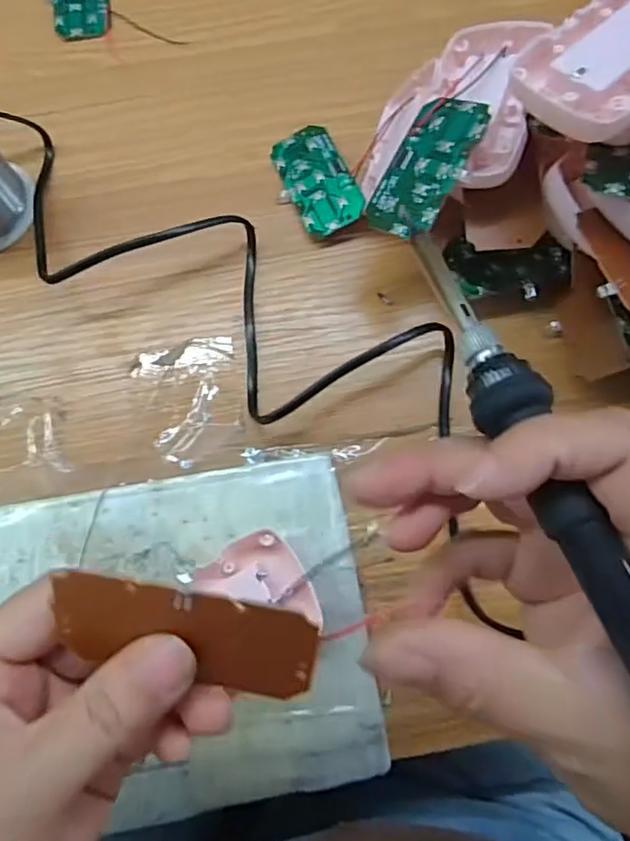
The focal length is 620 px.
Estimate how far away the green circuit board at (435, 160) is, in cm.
29.5
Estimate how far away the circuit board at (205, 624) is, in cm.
17.3
